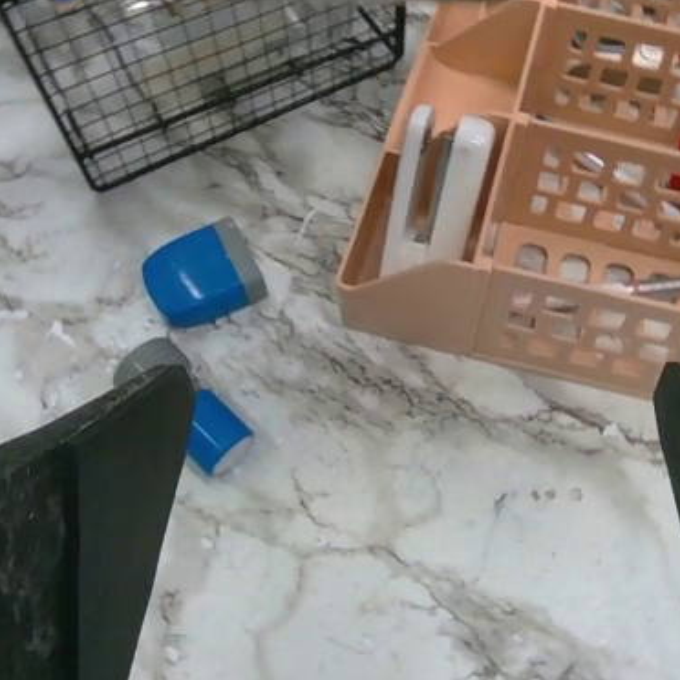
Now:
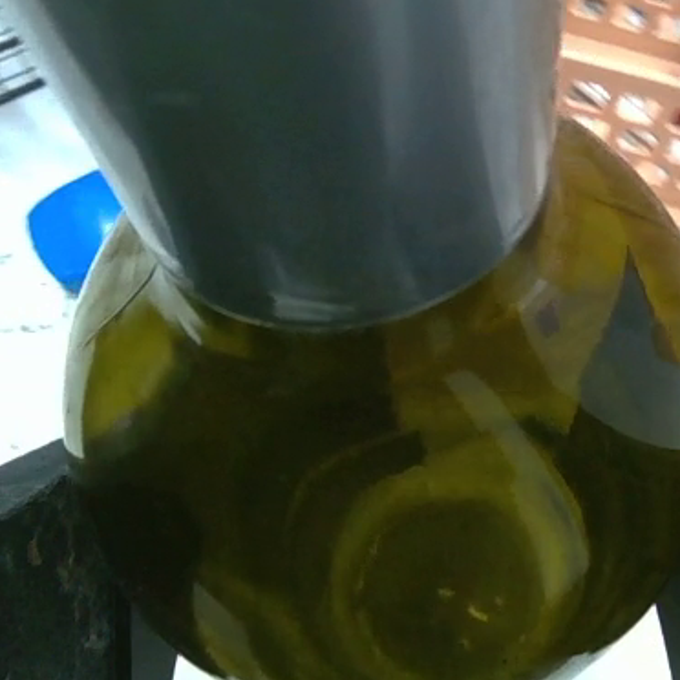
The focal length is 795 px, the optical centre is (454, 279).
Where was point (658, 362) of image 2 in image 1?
moved
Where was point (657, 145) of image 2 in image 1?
[647, 204]
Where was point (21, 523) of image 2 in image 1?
on the gripper
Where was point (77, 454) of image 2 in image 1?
on the gripper
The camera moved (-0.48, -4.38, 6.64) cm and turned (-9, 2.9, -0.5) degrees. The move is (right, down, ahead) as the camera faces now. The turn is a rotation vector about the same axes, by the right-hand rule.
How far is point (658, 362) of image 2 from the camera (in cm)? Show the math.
Match in image 1: it moved, so can't triangulate
Estimated depth ≈ 8.5 cm
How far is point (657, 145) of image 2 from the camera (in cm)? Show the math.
Match in image 1: (647, 204)
Lens distortion: small
Without the rotation = (647, 204) rotated by (9, -2.9, 0.5) degrees = (611, 78)
Shift in y = 78 - 145 = -67 px
Pixels from centre = 78 - 279 = -201 px
Depth = (focal length × move down - pixels from centre × move ahead) / shift = (795 × (-4.38) - (-201) × 6.64) / (-67) = (-3482.1 - (-1334.64)) / (-67) = -2147.46 / (-67) = 32.1 cm
